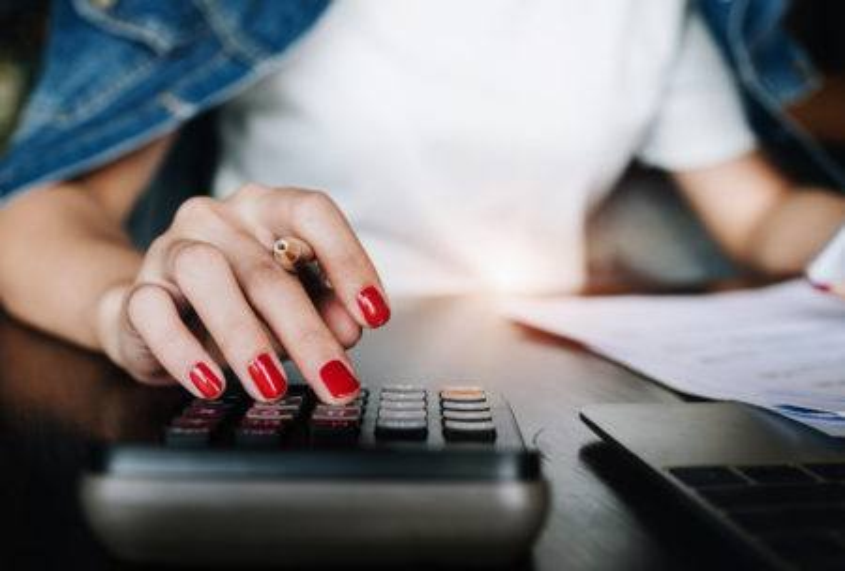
length (the calculator button at x=400, y=429) (mm) ... 16
length of the calculator keypad at x=340, y=421 (mm) ... 105
the calculator keypad at x=340, y=421 depth from viewpoint (mm) ... 376
